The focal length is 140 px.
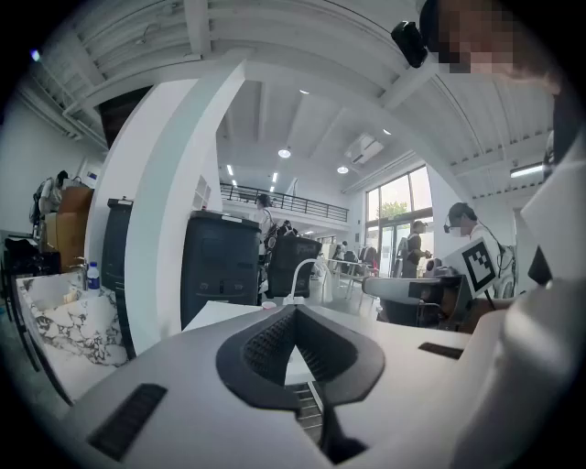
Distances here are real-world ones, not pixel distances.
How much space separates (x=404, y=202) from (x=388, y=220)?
2.994 feet

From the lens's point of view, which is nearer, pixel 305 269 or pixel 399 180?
pixel 305 269

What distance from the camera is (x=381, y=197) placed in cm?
538.6

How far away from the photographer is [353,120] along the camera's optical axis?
3.63m

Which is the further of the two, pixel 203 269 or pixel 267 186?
pixel 267 186

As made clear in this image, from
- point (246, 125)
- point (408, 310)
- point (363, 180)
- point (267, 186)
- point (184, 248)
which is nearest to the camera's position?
point (408, 310)

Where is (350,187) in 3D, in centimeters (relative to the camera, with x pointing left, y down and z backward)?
(-277.3, -234.5, -628.7)

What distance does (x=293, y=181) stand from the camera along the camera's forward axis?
21.462 ft

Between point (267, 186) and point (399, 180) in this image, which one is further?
point (267, 186)

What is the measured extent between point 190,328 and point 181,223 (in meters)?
0.53

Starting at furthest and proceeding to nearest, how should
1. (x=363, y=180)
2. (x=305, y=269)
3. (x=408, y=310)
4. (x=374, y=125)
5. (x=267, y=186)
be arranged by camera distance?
1. (x=267, y=186)
2. (x=363, y=180)
3. (x=374, y=125)
4. (x=305, y=269)
5. (x=408, y=310)

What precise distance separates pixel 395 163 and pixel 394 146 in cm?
66.9

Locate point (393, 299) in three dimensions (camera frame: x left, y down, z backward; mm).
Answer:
(-128, 84, -145)

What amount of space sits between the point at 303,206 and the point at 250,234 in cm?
556.2

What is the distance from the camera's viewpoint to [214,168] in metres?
2.74

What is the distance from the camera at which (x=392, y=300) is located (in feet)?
0.48

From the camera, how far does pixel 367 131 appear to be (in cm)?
383.6

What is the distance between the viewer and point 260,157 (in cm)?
558.4

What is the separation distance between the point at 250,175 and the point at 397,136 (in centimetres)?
626.1

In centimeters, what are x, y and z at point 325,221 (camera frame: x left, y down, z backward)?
(-150.0, -65.3, -636.4)

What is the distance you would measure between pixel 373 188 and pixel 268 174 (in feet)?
16.11

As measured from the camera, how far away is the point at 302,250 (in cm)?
129.8

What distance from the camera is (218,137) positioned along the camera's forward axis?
4.73m
